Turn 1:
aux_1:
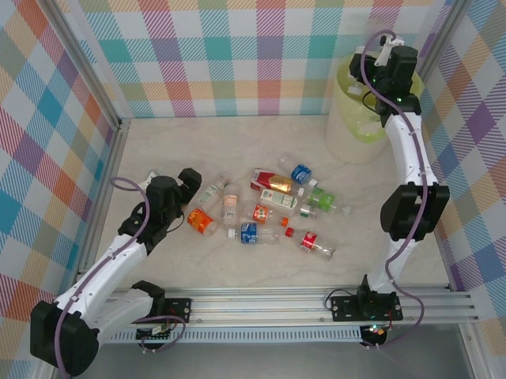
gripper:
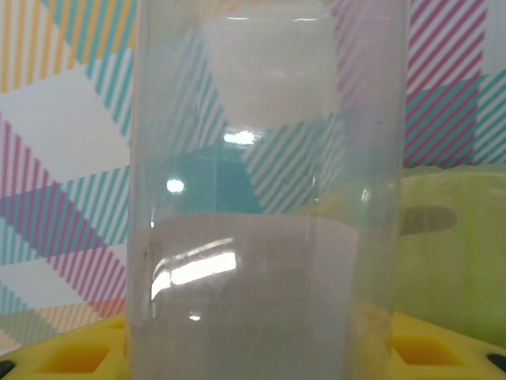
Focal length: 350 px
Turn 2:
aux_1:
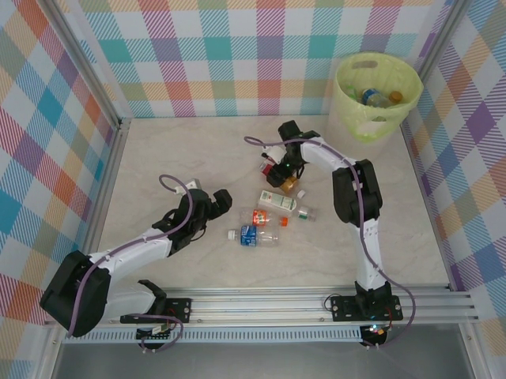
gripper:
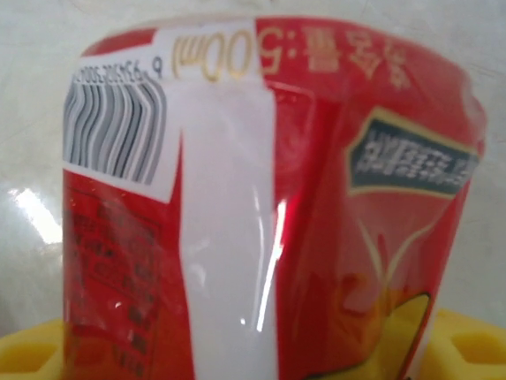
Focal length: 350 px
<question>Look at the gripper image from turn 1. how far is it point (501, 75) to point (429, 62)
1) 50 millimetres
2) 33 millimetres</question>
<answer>1)</answer>
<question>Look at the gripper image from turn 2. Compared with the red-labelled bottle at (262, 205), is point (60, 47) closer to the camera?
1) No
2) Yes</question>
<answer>1)</answer>
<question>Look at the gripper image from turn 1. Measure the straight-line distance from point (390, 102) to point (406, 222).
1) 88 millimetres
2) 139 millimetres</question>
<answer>1)</answer>
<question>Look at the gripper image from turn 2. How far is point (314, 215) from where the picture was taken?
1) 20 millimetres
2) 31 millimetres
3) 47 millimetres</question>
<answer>3)</answer>
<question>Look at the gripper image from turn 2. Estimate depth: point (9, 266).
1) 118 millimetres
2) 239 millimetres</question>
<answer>1)</answer>
